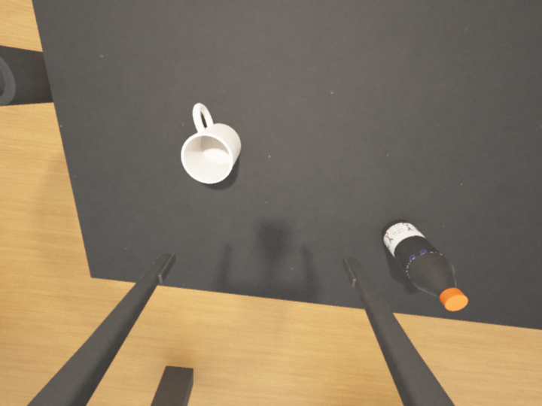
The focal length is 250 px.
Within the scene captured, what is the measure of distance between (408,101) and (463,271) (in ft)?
1.330

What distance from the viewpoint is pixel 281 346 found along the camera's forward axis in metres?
1.852

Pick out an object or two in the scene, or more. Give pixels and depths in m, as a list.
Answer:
- mug (210, 150): 0.439 m
- bottle (423, 263): 0.385 m

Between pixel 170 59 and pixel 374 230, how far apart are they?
47.9 cm

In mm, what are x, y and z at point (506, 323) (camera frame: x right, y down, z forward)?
(591, 303, 620)

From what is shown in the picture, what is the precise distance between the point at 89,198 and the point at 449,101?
67.1 centimetres

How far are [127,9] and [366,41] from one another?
0.353 m

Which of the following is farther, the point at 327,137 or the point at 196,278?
the point at 196,278

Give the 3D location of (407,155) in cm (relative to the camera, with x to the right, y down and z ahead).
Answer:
(24.4, -8.5, 44.2)

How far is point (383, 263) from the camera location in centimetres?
54.5

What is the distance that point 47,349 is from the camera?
1899 mm

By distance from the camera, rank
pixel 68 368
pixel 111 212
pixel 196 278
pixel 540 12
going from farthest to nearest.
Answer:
pixel 196 278
pixel 111 212
pixel 540 12
pixel 68 368

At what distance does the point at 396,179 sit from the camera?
0.462 meters

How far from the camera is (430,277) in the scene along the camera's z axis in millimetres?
373

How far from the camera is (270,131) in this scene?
42.7 centimetres

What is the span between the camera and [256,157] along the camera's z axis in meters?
0.447

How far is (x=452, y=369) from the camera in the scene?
194.2cm
